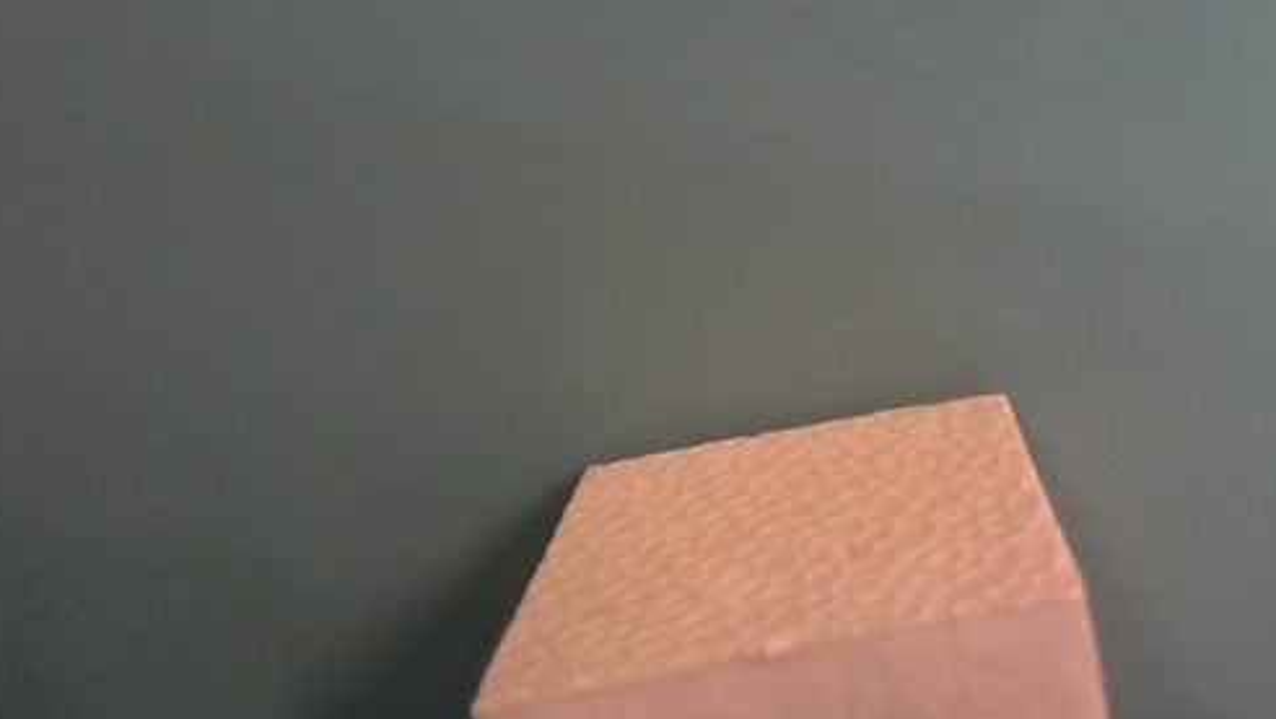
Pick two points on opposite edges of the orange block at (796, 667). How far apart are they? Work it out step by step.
Real size ≈ 5.9 cm
Opposite edges: (472, 712), (1089, 627)
Size in pixels = √((1089 - 472)² + (712 - 627)²) = 623 px
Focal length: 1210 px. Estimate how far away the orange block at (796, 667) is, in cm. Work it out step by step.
Depth = focal length · real size / size in pixels = 1210 · 5.9 / 623 = 11.5 cm
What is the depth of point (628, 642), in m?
0.120
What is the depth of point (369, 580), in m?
0.181
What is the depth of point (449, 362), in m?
0.173
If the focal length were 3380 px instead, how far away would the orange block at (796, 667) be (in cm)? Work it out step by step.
Depth = focal length · real size / size in pixels = 3380 · 5.9 / 623 = 32.0 cm
